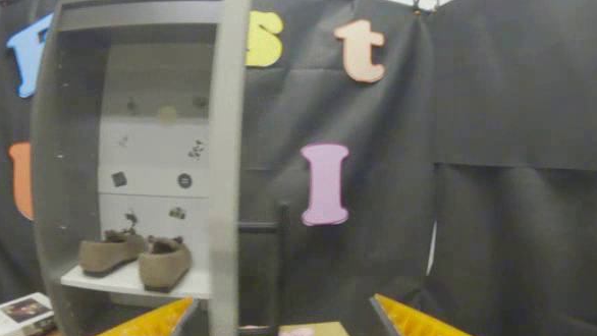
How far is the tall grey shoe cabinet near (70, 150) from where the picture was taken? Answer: About 23.4 inches
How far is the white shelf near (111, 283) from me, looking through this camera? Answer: About 20.4 inches
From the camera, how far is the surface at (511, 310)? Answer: About 32.6 inches
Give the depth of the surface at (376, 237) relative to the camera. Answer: About 45.7 inches
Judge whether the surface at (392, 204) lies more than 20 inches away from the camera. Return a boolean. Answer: True
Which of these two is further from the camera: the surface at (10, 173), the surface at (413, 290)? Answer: The surface at (413, 290)
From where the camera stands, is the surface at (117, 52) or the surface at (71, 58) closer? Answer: The surface at (71, 58)
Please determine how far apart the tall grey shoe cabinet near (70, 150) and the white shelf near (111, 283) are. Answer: About 13.1 inches
